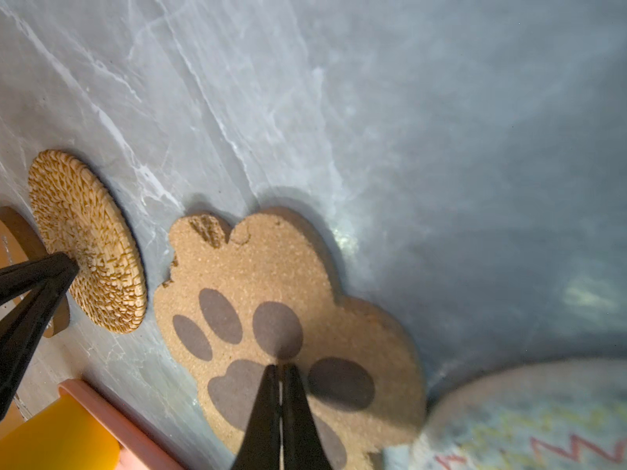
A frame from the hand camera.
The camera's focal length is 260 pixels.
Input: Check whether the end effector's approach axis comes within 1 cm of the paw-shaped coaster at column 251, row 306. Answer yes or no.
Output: no
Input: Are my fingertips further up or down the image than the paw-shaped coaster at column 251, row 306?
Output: In the image, the fingertips appear further down.
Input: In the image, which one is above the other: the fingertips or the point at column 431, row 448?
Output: In the image, the fingertips are above the point at column 431, row 448.
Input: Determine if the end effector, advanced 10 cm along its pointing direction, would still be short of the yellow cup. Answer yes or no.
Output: no
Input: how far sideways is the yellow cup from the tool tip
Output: 18 cm left, approximately.
